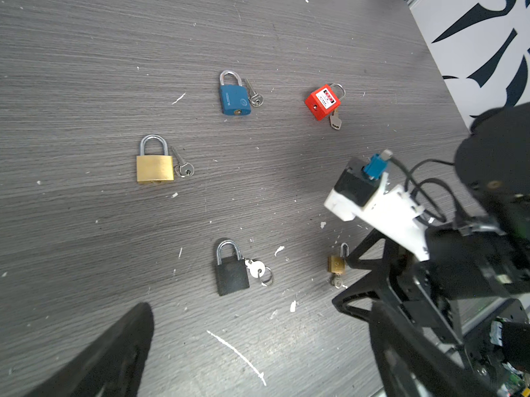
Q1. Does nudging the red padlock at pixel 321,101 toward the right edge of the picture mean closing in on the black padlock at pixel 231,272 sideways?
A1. no

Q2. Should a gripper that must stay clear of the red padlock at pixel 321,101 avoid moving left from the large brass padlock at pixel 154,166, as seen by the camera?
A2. no

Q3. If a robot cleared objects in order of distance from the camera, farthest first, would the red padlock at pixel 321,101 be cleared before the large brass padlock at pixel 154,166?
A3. yes

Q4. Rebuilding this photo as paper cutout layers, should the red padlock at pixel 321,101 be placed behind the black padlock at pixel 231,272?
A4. yes

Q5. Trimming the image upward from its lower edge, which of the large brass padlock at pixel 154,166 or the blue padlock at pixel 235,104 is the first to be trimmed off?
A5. the large brass padlock

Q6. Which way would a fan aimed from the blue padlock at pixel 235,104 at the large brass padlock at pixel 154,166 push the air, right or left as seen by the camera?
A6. left

